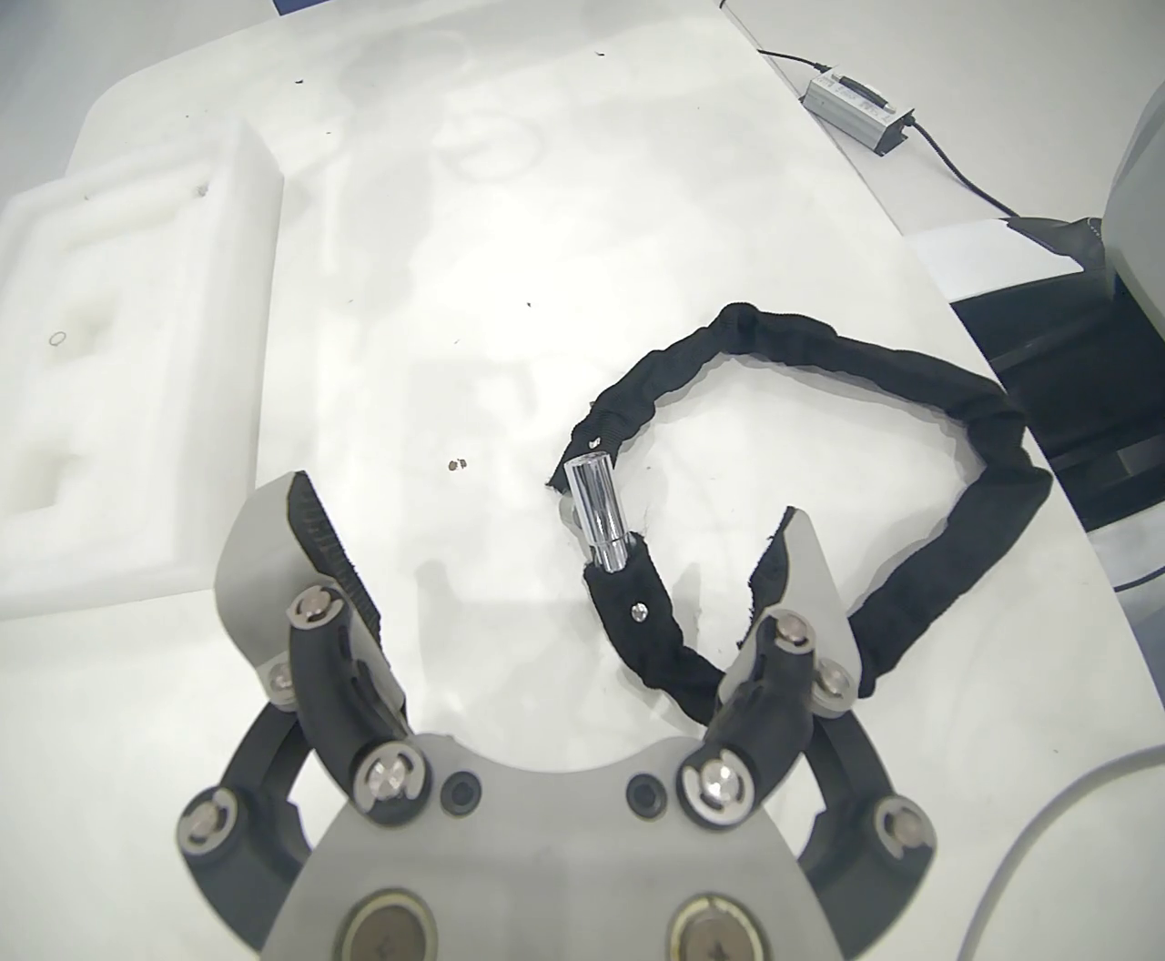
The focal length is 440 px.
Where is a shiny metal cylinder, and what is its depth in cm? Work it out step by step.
Position in the image: (588, 475)
Endpoints: (584, 454), (617, 571)
Span in pixels = sqrt((617 - 584)**2 + (571 - 454)**2) = 122 px
True span ~ 4.8 cm
Depth = focal length * true span / span in pixels = 440 * 4.8 / 122 = 17.3 cm
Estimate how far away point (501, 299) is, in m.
0.257
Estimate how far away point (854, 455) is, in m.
0.211
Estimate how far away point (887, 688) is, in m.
0.176
